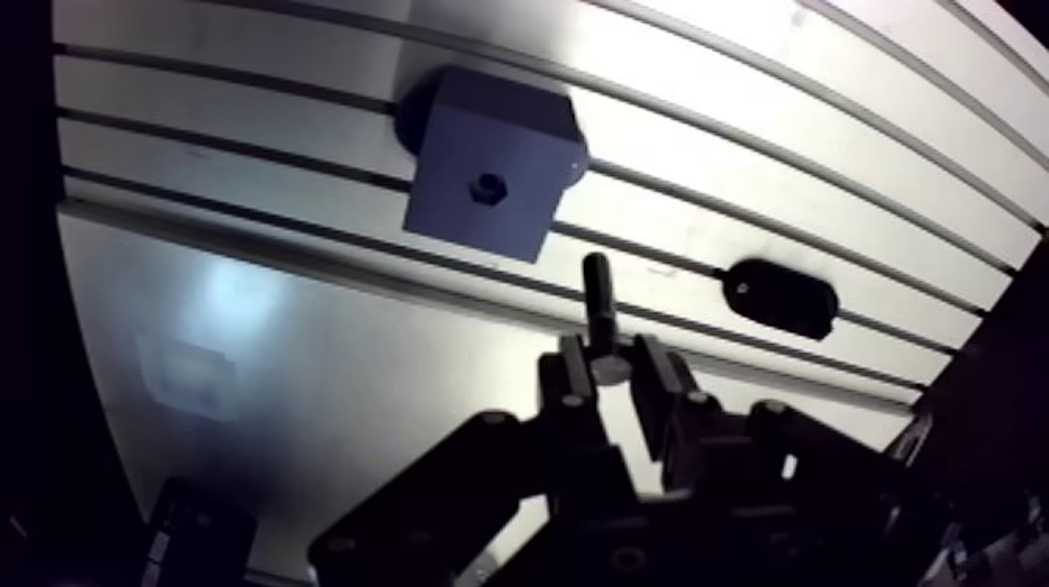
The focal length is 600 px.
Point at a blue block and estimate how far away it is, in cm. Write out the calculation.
Location: (504, 147)
Edge pixels: (422, 146), (569, 184)
Apparent size = sqrt((569 - 422)^2 + (184 - 146)^2) = 152 px
Real size ≈ 7.5 cm
Distance from the camera = focal length * real size / apparent size = 600 * 7.5 / 152 = 29.6 cm
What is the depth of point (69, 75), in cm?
31.7
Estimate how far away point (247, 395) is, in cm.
48.7
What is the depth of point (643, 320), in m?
0.44
